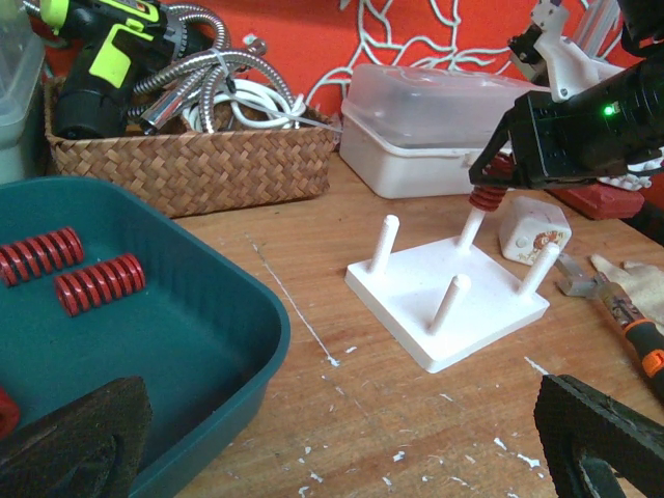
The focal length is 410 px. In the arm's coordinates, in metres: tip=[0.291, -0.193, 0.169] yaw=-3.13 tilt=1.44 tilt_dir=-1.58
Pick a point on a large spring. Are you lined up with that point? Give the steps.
Large spring: pixel (31, 258)
Spot straight below the gripper: below the image
Gap right in the image ≈ -0.205 m
Gap up in the image ≈ 0.174 m
Image right, in the arm's axes = (cos(yaw), sin(yaw)) = (cos(-3.13), sin(-3.13)) = (-1.000, -0.012)
Image up, in the arm's axes = (-sin(yaw), cos(yaw)) = (0.012, -1.000)
Move = gap right × image right + gap up × image up = -0.205 × (-1.000, -0.012) + 0.174 × (0.012, -1.000) = (0.207, -0.172) m
New position = tip + move = (0.291, -0.193) + (0.207, -0.172) = (0.498, -0.365) m
Distance to move = √(0.207² + (-0.172)²) = 0.269 m
Lined up (within 0.02 m)? 0.269 ≥ 0.02, so no
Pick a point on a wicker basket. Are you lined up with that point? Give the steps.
Wicker basket: pixel (185, 171)
Spot straight below the gripper: below the image
Gap right in the image ≈ -0.131 m
Gap up in the image ≈ 0.285 m
Image right, in the arm's axes = (cos(yaw), sin(yaw)) = (cos(-3.13), sin(-3.13)) = (-1.000, -0.012)
Image up, in the arm's axes = (-sin(yaw), cos(yaw)) = (0.012, -1.000)
Move = gap right × image right + gap up × image up = -0.131 × (-1.000, -0.012) + 0.285 × (0.012, -1.000) = (0.134, -0.283) m
New position = tip + move = (0.291, -0.193) + (0.134, -0.283) = (0.425, -0.476) m
Distance to move = √(0.134² + (-0.283)²) = 0.313 m
Lined up (within 0.02 m)? 0.313 ≥ 0.02, so no
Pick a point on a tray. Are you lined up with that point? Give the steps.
Tray: pixel (203, 334)
Spot straight below the gripper: below the image
Gap right in the image ≈ -0.074 m
Gap up in the image ≈ 0.148 m
Image right, in the arm's axes = (cos(yaw), sin(yaw)) = (cos(-3.13), sin(-3.13)) = (-1.000, -0.012)
Image up, in the arm's axes = (-sin(yaw), cos(yaw)) = (0.012, -1.000)
Move = gap right × image right + gap up × image up = -0.074 × (-1.000, -0.012) + 0.148 × (0.012, -1.000) = (0.076, -0.147) m
New position = tip + move = (0.291, -0.193) + (0.076, -0.147) = (0.367, -0.340) m
Distance to move = √(0.076² + (-0.147)²) = 0.165 m
Lined up (within 0.02 m)? 0.165 ≥ 0.02, so no
